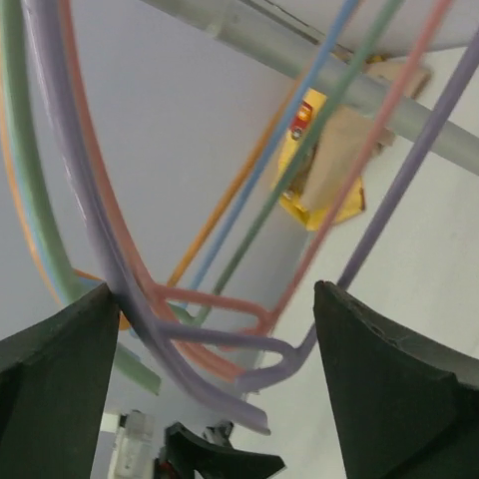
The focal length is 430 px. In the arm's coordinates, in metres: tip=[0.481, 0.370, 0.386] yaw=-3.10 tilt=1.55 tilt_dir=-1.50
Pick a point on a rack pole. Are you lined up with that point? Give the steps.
Rack pole: pixel (236, 24)
Spot straight below the gripper: right of the image
Error right in the image ≈ 0.019 m (measured in the arm's xy plane; from this camera angle, the point appears left of the landing spot)
Error up in the image ≈ 0.152 m
Image right, in the arm's axes = (cos(yaw), sin(yaw)) = (cos(-3.10), sin(-3.10)) = (-0.999, -0.042)
Image up, in the arm's axes = (-sin(yaw), cos(yaw)) = (0.042, -0.999)
Move = error right × image right + error up × image up = 0.019 × (-0.999, -0.042) + 0.152 × (0.042, -0.999) = (-0.013, -0.153) m
Goal = tip + move = (0.481, 0.370) + (-0.013, -0.153) = (0.468, 0.217) m
Distance to move = √((-0.013)² + (-0.153)²) = 0.154 m
Lined up (within 0.02 m)? 0.154 ≥ 0.02, so no
